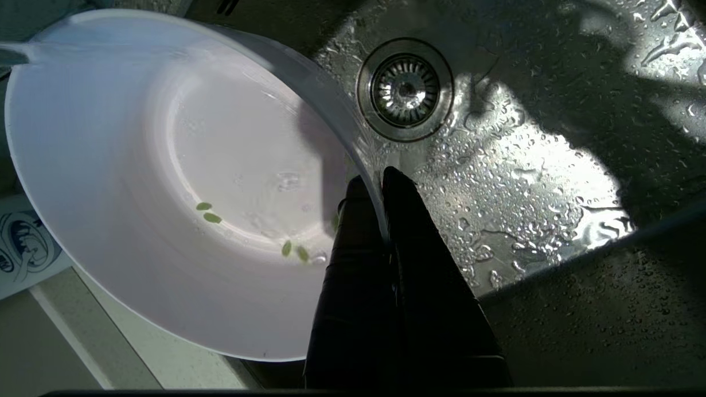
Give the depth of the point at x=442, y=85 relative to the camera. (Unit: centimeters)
40.2
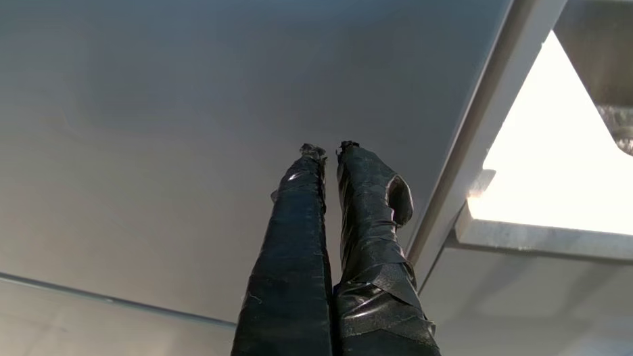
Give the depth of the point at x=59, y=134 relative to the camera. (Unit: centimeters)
23.8
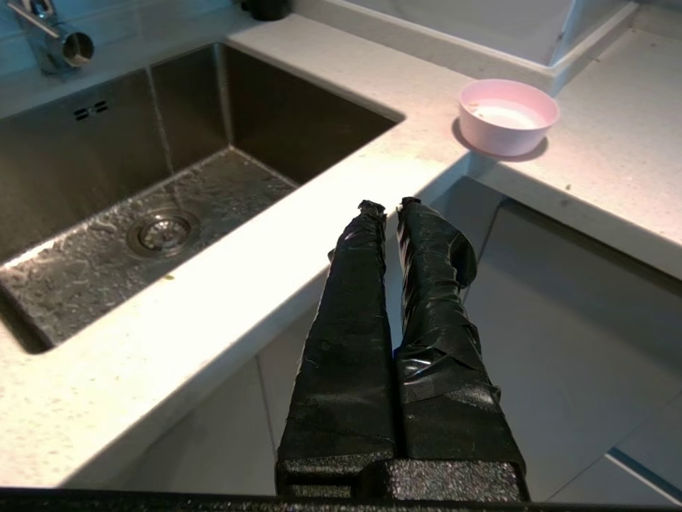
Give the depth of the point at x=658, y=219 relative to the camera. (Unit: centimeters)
49.2
